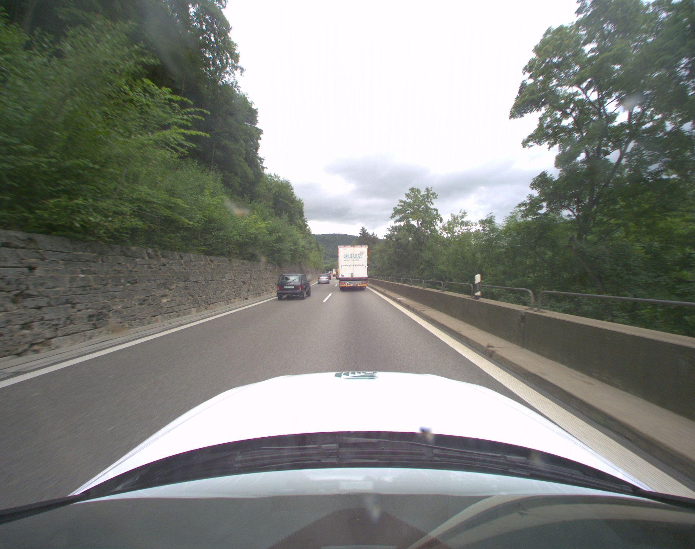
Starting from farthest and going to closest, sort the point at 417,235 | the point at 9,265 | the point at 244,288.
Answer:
1. the point at 417,235
2. the point at 244,288
3. the point at 9,265

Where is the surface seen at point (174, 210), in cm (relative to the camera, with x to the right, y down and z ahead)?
(-682, -238, 998)

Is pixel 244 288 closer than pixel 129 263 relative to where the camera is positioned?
No

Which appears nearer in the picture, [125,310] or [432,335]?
[432,335]

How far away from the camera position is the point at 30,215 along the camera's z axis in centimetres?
589

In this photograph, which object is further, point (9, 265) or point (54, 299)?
point (54, 299)

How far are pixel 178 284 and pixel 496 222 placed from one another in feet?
55.0

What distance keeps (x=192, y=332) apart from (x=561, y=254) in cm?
1567

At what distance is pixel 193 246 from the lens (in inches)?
460

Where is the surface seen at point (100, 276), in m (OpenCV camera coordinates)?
(-6.46, 0.10, 6.68)

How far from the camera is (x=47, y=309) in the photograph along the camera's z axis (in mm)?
5366

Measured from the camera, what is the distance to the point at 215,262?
41.7 ft

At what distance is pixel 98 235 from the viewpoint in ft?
23.2

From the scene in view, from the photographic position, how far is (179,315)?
916 cm

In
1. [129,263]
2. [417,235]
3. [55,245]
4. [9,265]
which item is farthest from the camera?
[417,235]

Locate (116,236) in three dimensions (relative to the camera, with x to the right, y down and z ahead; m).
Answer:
(-6.72, -1.02, 7.41)

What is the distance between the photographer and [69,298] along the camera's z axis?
5.84 m

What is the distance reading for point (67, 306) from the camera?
573 centimetres

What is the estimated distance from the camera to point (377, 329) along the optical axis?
278 inches

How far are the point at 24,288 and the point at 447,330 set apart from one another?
917 cm

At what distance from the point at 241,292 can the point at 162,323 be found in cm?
666

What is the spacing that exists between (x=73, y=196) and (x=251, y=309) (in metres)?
6.82

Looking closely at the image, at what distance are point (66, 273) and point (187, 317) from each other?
150 inches
